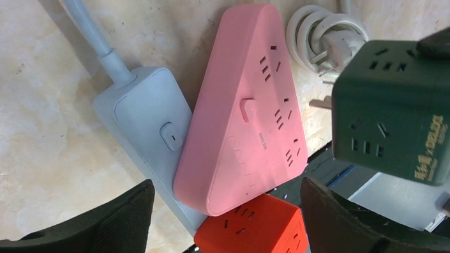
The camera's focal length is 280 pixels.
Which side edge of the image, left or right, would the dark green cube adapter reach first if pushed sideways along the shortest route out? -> right
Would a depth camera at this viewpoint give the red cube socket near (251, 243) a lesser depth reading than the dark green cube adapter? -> no
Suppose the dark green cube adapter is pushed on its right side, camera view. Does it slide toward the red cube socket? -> yes
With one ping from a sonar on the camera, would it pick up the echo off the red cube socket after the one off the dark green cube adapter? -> yes
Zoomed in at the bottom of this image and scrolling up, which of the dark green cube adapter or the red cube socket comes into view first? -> the red cube socket
